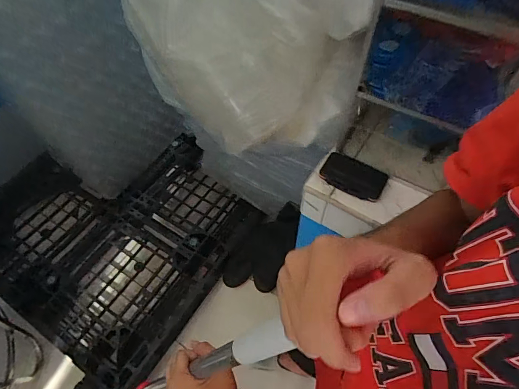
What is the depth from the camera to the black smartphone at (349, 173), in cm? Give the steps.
Opposite edges: (323, 163), (382, 190)
Actual size across the line of sight ≈ 13.2 cm
Apparent size = √((382 - 323)² + (190 - 163)²) = 65 px
Focal length ≈ 330 px
Depth = focal length × actual size / apparent size = 330 × 13.2 / 65 = 67.0 cm
